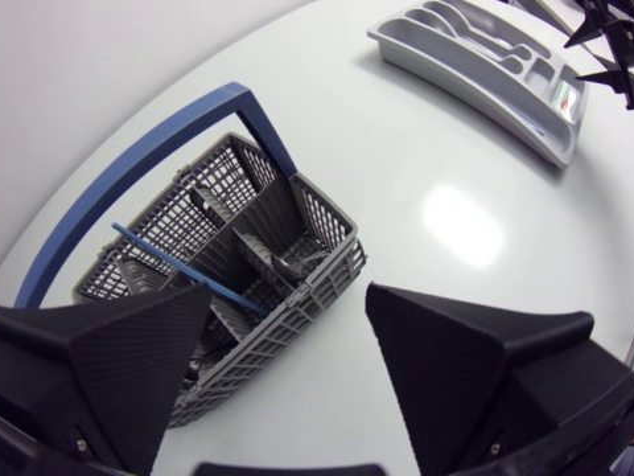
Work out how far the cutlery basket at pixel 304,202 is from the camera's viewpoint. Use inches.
Approx. 9.6 in.

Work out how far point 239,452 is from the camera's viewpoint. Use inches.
Approx. 9.7 in.

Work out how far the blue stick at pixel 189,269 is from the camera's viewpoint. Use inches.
Approx. 7.9 in.

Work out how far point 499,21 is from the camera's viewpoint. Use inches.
Approx. 15.5 in.

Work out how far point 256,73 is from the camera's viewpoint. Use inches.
Approx. 18.1 in.

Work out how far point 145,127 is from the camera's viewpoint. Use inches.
Approx. 17.7 in.

